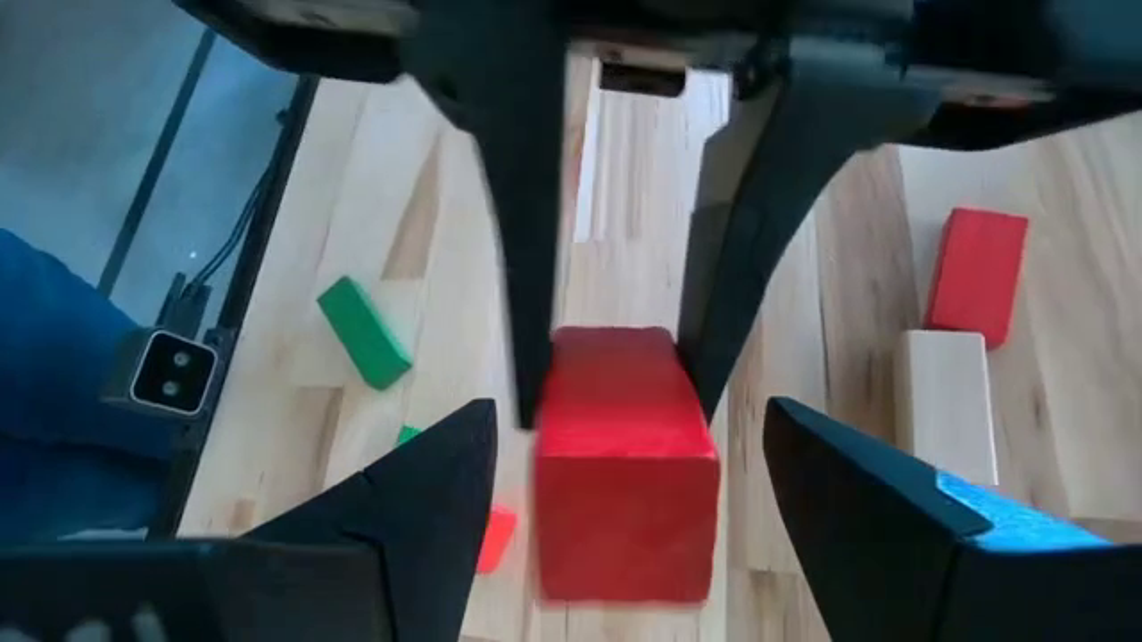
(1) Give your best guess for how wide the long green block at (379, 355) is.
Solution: about 1.1 inches
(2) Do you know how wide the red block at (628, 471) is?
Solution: about 1.1 inches
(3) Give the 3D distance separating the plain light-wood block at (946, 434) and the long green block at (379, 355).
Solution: about 11.0 inches
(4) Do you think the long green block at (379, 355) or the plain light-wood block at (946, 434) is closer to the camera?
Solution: the plain light-wood block
